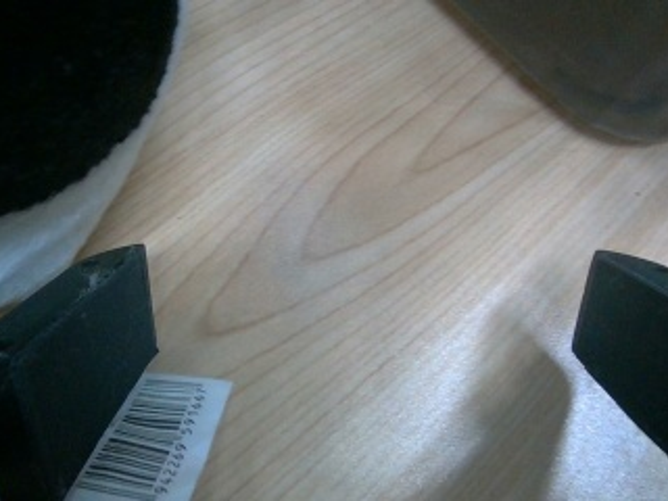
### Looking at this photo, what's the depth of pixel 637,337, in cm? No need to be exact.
Estimated at 7cm.

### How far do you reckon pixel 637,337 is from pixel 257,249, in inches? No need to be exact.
approx 3in

